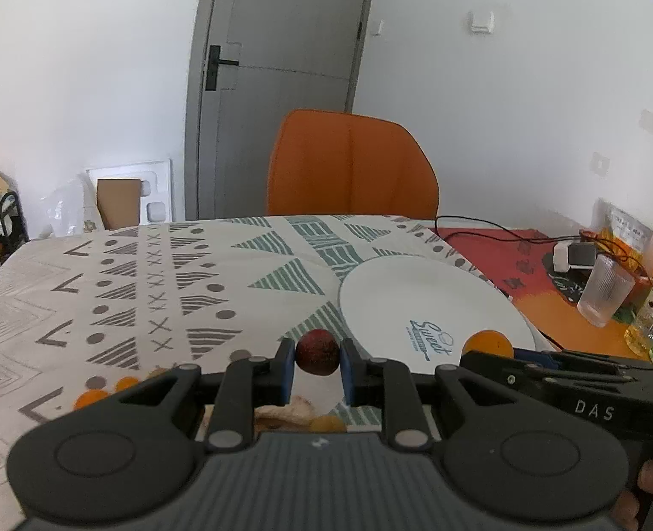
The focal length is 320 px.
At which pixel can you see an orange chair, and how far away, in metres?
(349,165), 0.775 metres

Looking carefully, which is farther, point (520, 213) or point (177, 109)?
point (177, 109)

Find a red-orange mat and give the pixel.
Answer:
[535, 284]

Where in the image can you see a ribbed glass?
(605, 291)

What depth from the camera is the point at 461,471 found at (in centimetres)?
4.6

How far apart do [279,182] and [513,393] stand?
2.028 feet

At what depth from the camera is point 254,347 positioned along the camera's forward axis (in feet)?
0.841

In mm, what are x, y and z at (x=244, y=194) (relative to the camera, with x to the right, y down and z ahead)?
(-438, -379, 1626)

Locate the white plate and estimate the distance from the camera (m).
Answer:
(415,301), 0.338 m

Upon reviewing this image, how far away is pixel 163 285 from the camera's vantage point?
0.301m

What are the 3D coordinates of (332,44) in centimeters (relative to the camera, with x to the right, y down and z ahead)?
(3.9, -116.3, 137.5)

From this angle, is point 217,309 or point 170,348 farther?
point 217,309

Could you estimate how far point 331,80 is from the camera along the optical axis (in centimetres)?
148.8

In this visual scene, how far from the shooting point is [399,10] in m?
1.111

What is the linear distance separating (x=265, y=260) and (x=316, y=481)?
13.21 inches

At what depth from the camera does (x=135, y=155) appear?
1.284 m

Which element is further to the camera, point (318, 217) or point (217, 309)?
point (318, 217)

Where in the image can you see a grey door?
(275, 92)

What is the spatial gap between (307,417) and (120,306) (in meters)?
0.210

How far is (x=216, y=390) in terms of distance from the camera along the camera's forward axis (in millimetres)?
89

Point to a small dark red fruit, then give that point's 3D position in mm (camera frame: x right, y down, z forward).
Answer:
(317, 351), at (-4, 38, 137)

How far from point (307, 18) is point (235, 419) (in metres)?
1.748

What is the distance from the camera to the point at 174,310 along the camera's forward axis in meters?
0.269
